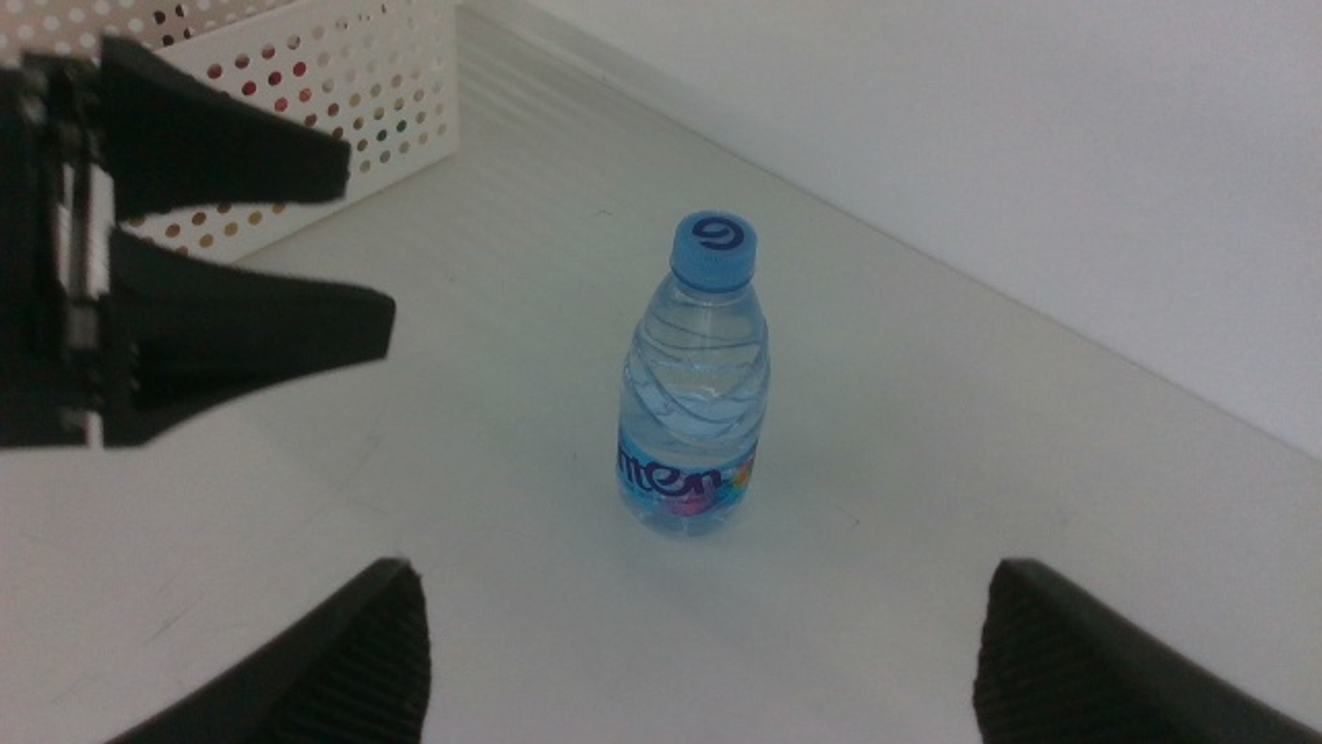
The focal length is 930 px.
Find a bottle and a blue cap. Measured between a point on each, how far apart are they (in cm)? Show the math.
Bottle: pixel (695, 364), depth ≈ 35.9 cm
Blue cap: pixel (713, 255), depth ≈ 33.0 cm
Gap across the image ≈ 3.9 cm
Depth gap = 35.9 − 33.0 = 2.9 cm
Total distance = √(gap across the image² + depth gap²) = √(3.9² + 2.9²) = 4.9 cm
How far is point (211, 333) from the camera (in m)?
0.217
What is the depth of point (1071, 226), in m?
0.531
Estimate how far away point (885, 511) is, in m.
0.468
